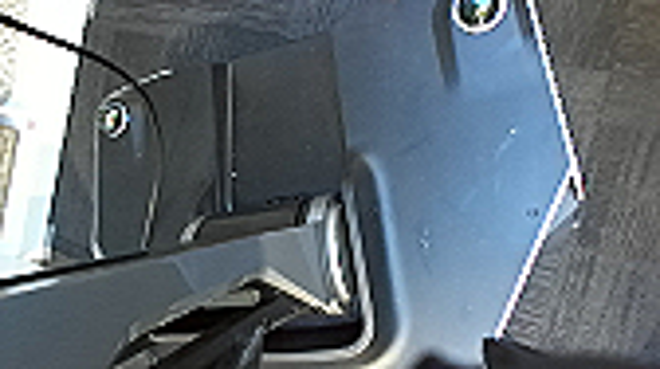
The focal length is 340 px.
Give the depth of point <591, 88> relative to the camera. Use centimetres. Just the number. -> 55.0
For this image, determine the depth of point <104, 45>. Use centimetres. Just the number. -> 88.5
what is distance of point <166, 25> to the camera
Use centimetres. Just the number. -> 82.5
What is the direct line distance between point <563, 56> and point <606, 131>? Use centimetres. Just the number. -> 13.9
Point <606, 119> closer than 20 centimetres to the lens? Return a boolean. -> false
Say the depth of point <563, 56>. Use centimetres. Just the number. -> 56.1
